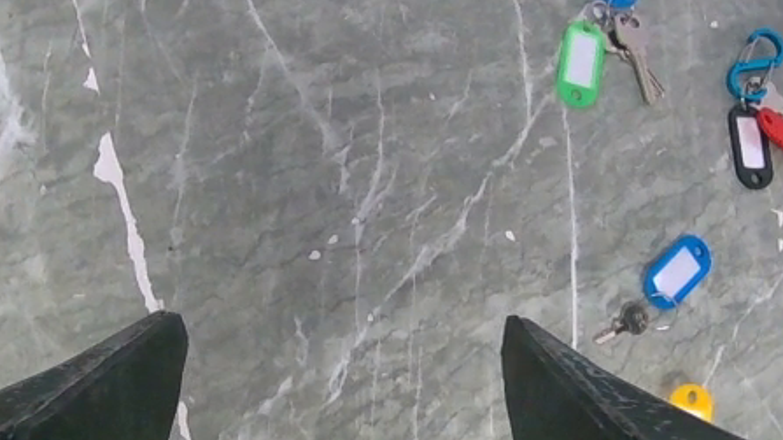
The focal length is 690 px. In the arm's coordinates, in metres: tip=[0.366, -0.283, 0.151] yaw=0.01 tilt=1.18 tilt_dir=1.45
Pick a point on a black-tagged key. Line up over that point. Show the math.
Black-tagged key: at (750, 146)
Where the gripper would land: (275, 388)
Error right in the picture ≈ 0.250 m
Error up in the picture ≈ 0.138 m
Picture right, in the arm's axes = (cos(yaw), sin(yaw)) = (cos(0.01), sin(0.01)) = (1.000, 0.010)
Picture up, in the arm's axes = (-sin(yaw), cos(yaw)) = (-0.010, 1.000)
Move = error right · picture right + error up · picture up = 0.250 · (1.000, 0.010) + 0.138 · (-0.010, 1.000) = (0.249, 0.141) m
New position = tip + move = (0.366, -0.283) + (0.249, 0.141) = (0.615, -0.142) m
Length of the move = √(0.249² + 0.141²) = 0.286 m
Lined up to begin with (within 0.02 m)? 0.286 ≥ 0.02, so no
